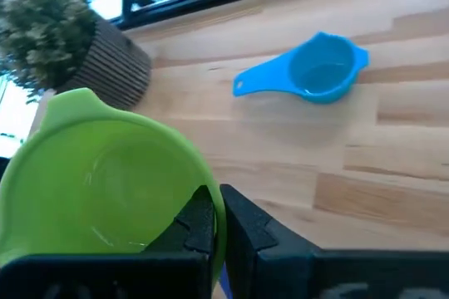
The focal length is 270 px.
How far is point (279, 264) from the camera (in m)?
0.049
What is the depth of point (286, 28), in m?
0.336
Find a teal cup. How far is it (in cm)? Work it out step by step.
Pixel: (311, 68)
Opposite edges: (289, 51), (315, 102)
Apparent size = sqrt((315 - 289)**2 + (102 - 51)**2) = 57 px
True size ~ 6.2 cm
Distance = focal length * true size / apparent size = 270 * 6.2 / 57 = 29.4 cm
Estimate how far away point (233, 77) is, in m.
0.362
